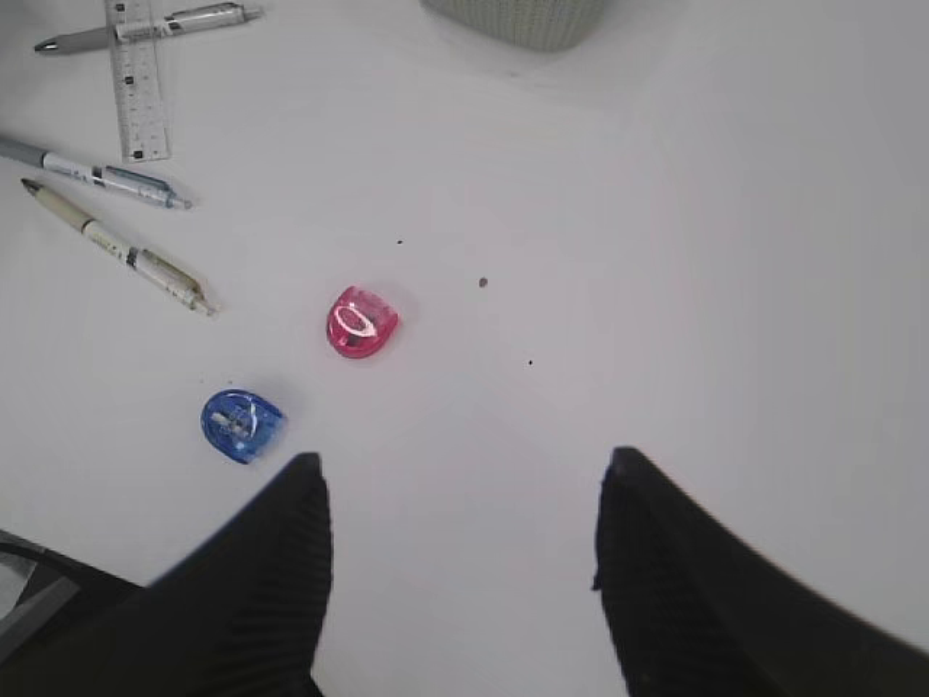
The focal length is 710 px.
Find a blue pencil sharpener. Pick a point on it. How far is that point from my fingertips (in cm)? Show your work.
Where the fingertips would meet: pixel (460, 470), depth ≈ 12.1 cm
Blue pencil sharpener: pixel (240, 421), depth ≈ 40.8 cm
Ahead = object depth − fingertip depth = 40.8 − 12.1 = 28.7 cm
Right of the fingertips ≈ -12.9 cm
Down from the fingertips ≈ 3.2 cm
Distance = √(ahead² + right² + down²) = √(28.7² + (-12.9)² + 3.2²) = 31.6 cm
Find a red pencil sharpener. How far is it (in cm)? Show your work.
Location: (363, 323)
Opposite edges: (338, 352), (379, 297)
Span in the image = √((379 − 338)² + (352 − 297)²) = 69 px
Real span ≈ 4.1 cm
Depth = focal length × real span ÷ span in the image = 710 × 4.1 ÷ 69 = 42.2 cm
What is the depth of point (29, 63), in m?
0.473
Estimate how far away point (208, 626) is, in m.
0.071
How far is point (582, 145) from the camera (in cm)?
46.9
